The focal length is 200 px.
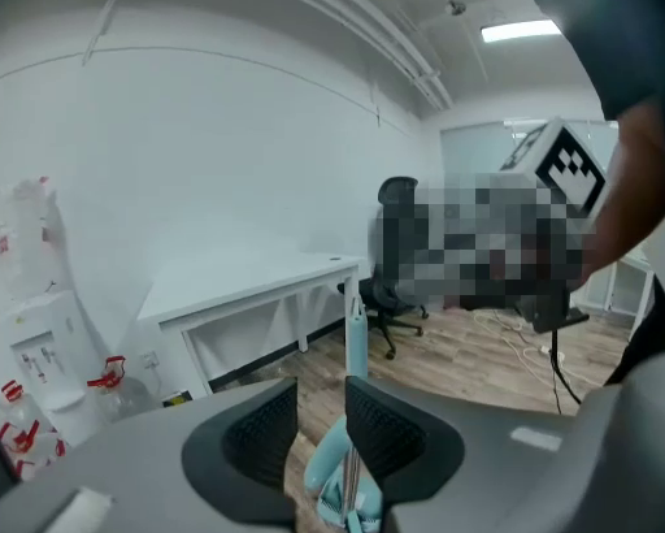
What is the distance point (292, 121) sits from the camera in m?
1.162

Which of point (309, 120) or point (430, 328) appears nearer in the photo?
point (309, 120)

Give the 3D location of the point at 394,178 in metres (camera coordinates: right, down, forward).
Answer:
(0.359, -0.511, 1.085)

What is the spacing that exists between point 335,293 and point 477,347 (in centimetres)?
119.6

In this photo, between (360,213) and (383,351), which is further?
(360,213)

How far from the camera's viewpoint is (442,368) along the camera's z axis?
107.6 centimetres

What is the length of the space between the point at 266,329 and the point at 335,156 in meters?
1.383

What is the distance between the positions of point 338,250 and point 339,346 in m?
0.762

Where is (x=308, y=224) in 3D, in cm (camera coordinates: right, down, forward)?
(-16.5, -29.6, 134.8)

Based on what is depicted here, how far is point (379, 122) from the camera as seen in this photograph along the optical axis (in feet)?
5.950

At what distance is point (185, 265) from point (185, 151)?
58.9cm

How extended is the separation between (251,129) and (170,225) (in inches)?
28.12

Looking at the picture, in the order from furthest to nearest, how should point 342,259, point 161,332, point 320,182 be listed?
point 320,182 > point 342,259 > point 161,332

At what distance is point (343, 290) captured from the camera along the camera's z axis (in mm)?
1499

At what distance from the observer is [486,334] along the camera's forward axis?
4.473 ft

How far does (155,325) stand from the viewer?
1.195 ft

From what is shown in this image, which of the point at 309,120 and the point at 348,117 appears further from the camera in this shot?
the point at 348,117

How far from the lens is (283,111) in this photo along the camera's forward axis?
110.5cm

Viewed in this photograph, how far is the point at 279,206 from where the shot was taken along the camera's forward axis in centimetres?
118.3

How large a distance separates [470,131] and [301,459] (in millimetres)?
3694

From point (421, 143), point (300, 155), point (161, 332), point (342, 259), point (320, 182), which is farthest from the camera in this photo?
point (421, 143)

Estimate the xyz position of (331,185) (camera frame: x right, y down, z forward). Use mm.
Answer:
(0, -622, 1457)

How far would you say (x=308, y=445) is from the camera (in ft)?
2.163
